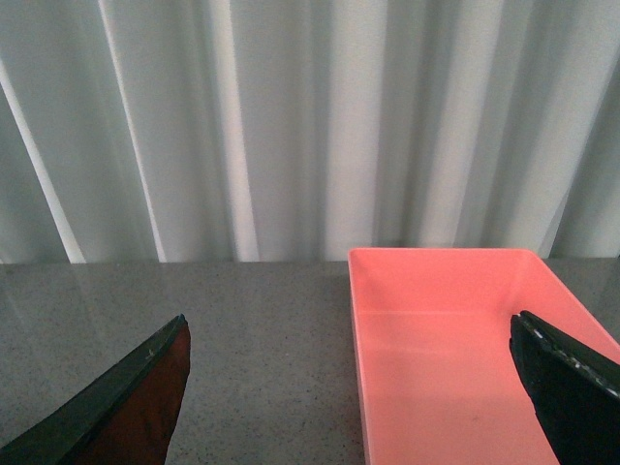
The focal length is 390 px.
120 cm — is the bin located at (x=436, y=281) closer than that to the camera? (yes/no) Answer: yes
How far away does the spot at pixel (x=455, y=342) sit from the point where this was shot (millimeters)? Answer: 507 mm
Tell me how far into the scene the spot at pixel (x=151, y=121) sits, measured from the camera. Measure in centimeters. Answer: 56.5 cm
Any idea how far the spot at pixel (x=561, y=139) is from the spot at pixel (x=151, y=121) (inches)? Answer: 23.8 in
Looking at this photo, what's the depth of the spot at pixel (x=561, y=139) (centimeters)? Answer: 56.3 cm
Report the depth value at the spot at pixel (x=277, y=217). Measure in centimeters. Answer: 66.4 cm
